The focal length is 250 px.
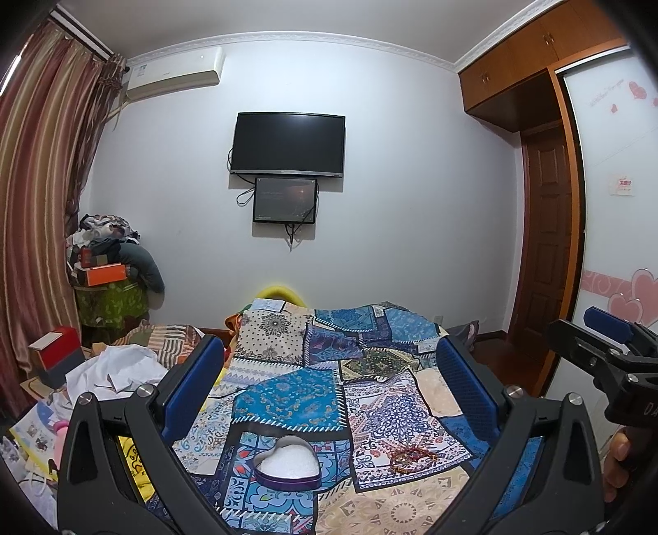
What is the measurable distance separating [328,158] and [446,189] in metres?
0.938

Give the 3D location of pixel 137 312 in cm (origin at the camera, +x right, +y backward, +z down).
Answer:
(-132.1, -134.0, 32.5)

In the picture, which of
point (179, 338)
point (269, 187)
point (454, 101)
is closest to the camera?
point (179, 338)

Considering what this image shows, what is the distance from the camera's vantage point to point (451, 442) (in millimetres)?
292

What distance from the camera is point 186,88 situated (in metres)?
1.361

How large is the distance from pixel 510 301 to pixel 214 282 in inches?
101.03

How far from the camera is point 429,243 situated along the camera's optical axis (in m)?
1.786

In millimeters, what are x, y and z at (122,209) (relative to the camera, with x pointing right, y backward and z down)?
(-1594, -1423, -432)

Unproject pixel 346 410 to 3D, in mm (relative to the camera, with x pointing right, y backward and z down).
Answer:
(34, -451, 293)

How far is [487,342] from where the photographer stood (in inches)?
78.21

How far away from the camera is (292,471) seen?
0.272m

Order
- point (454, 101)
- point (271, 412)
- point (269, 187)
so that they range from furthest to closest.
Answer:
point (454, 101), point (269, 187), point (271, 412)

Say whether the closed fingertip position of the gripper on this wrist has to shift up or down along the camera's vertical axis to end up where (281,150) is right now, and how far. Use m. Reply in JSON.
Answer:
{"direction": "up", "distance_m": 0.776}

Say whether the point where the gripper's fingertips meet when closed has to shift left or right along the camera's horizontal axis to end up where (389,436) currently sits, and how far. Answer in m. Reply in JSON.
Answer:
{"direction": "right", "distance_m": 0.095}

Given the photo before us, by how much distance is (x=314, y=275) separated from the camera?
1.710 m

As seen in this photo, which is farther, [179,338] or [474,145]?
[474,145]

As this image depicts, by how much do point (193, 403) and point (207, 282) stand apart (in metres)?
1.731

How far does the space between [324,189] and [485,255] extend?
4.784 feet

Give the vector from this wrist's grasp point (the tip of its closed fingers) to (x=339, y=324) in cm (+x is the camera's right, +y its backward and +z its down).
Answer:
(4.0, -85.7, 19.7)

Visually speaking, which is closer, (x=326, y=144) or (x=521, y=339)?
(x=326, y=144)

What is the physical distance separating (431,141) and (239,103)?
1.462 meters

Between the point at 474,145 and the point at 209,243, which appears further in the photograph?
the point at 474,145

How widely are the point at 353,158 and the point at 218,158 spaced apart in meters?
0.930

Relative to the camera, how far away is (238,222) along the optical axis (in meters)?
1.587

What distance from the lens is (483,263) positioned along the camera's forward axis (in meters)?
1.887

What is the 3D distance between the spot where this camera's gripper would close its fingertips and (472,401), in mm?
80

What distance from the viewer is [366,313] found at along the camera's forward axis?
42.68 inches
